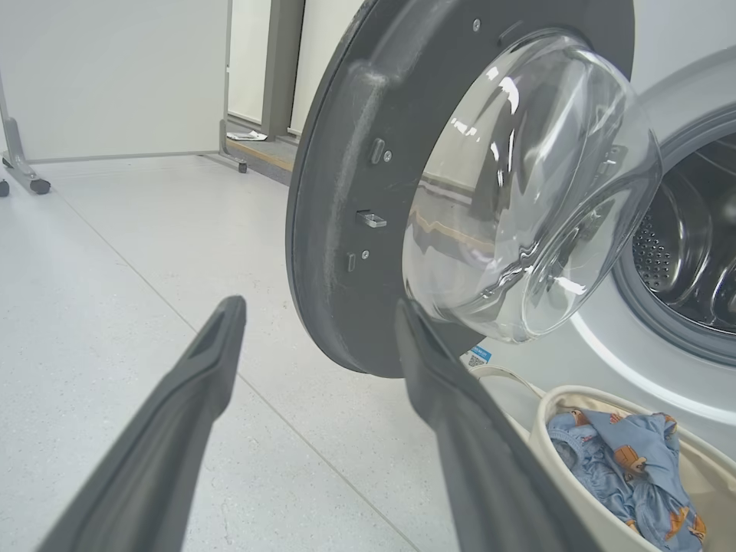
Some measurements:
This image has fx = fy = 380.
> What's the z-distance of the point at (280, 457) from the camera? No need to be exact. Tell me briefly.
Depth: 0.64 metres.
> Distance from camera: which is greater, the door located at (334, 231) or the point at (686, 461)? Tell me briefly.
I'd go with the point at (686, 461).
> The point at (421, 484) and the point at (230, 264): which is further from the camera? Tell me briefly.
That's the point at (230, 264).
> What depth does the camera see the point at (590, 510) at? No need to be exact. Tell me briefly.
That's 0.43 metres.
